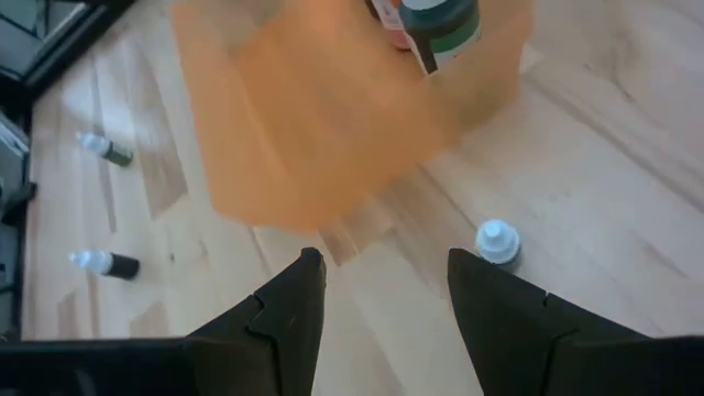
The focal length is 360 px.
Is the spot at <271, 87> more remote from the camera than the spot at <244, 283>? (yes/no) -> yes
how far away is the spot at <153, 59> from the spot at <244, 283>
I need it in cm. Just the number. -> 33.8
How far is the spot at <153, 59> from where the picture was taken (cm)? Just the number. -> 43.0
Between the spot at <495, 124> and the spot at <73, 273>, what's closest to the camera? -> spot at <495, 124>
How far is the spot at <345, 212> from me, looking through this camera (cm)? Just the number. -> 22.9
What is the distance between the camera and the spot at <127, 239> (cm)? Just the number. -> 32.2
